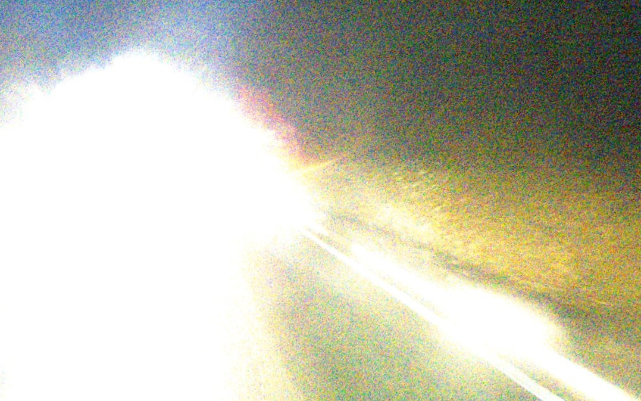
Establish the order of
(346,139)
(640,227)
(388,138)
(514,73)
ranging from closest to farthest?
(640,227)
(514,73)
(388,138)
(346,139)

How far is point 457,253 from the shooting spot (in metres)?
14.0

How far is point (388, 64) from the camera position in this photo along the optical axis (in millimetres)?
33759

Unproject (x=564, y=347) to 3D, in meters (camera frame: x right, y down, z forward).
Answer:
(1.84, 1.05, 7.56)

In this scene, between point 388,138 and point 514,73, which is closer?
point 514,73

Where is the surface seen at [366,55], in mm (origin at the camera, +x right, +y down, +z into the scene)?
(1830, -5437, 37826)

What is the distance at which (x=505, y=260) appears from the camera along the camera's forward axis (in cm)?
1249

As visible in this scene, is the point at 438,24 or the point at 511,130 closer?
the point at 511,130

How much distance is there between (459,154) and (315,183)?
10198 millimetres

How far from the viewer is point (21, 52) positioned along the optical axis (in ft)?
250

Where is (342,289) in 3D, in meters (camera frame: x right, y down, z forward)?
(0.23, 0.94, 10.75)

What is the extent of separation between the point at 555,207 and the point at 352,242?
333 cm

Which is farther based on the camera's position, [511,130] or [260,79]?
[260,79]

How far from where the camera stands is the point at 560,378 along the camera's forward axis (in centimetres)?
698

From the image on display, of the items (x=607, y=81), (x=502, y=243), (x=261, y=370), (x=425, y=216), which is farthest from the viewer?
(x=425, y=216)

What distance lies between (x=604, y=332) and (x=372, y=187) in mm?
15971

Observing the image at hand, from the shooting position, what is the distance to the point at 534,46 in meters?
21.6

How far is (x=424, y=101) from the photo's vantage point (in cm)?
2939

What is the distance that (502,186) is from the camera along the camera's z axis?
16.1 meters

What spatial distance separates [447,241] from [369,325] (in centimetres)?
655

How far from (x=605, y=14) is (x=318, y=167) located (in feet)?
67.7

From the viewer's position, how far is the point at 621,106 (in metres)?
16.1

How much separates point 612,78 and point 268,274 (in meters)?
7.94
